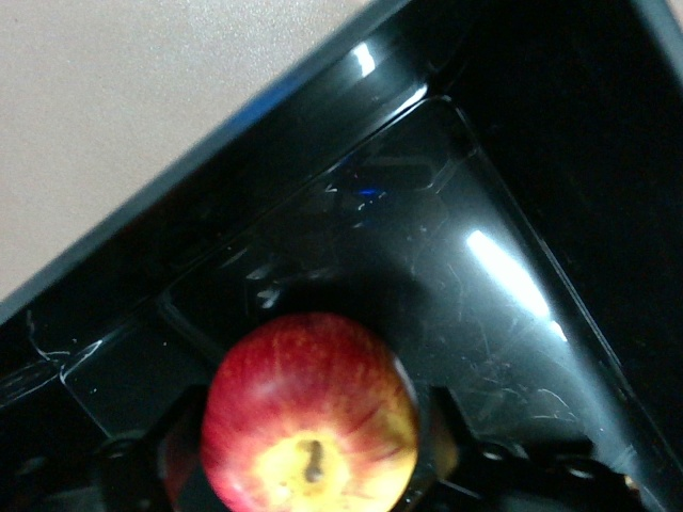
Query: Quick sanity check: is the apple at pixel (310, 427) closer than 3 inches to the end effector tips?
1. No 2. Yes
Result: 2. Yes
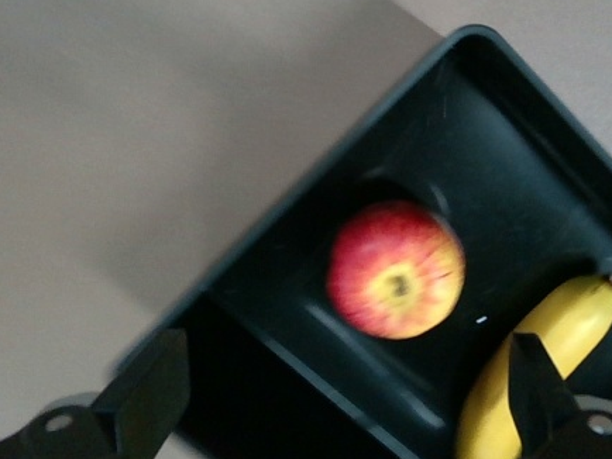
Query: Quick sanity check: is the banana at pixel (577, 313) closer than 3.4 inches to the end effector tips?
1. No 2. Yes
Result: 1. No
